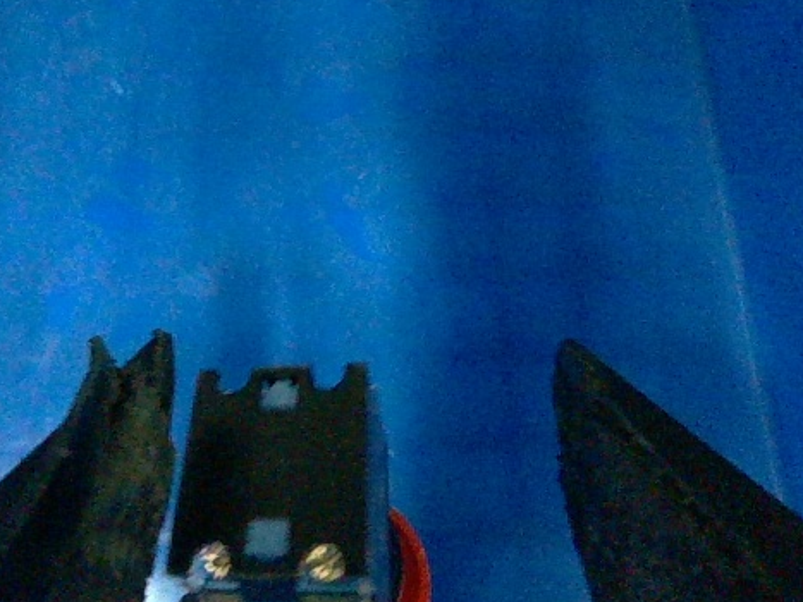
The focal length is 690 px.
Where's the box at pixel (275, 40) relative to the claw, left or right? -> To line up with the box at pixel (275, 40), the gripper must shift left.
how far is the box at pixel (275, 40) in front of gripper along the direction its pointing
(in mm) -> Along the tool axis, the box at pixel (275, 40) sits beyond the tool tip by 170 mm.
